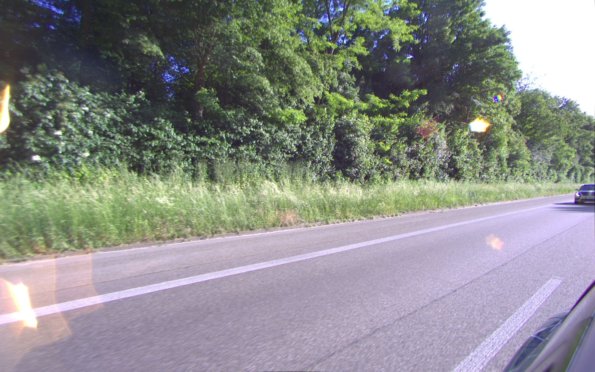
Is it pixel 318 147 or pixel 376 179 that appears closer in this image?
pixel 318 147

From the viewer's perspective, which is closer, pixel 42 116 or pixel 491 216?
pixel 42 116

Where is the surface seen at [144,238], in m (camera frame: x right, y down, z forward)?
(-3.49, 1.26, 7.20)

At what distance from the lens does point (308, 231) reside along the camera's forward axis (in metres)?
9.01

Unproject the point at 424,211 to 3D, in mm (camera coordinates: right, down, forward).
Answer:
(6598, 1417, 15510)

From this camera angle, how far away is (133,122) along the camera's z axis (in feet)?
37.5

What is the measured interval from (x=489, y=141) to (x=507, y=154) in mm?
4179

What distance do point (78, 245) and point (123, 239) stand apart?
844 mm

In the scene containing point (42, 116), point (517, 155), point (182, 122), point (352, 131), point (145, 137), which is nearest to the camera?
point (42, 116)

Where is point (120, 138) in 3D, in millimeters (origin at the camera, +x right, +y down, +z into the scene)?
(-6089, -1475, 10812)

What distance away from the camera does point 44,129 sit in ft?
31.2

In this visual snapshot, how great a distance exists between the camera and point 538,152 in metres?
46.0

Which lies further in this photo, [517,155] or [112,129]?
[517,155]

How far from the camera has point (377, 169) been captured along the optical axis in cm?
2038

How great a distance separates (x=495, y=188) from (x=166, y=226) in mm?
23609

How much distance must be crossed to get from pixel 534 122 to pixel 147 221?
204ft

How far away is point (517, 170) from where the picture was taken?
123 ft

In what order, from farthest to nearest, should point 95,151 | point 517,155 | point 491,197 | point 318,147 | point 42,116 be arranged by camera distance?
1. point 517,155
2. point 491,197
3. point 318,147
4. point 95,151
5. point 42,116

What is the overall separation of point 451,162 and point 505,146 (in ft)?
44.2

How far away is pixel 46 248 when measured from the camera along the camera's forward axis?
607 centimetres

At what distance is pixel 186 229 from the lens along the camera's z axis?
788 cm

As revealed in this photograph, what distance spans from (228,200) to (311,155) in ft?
25.9

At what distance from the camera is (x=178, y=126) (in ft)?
41.1
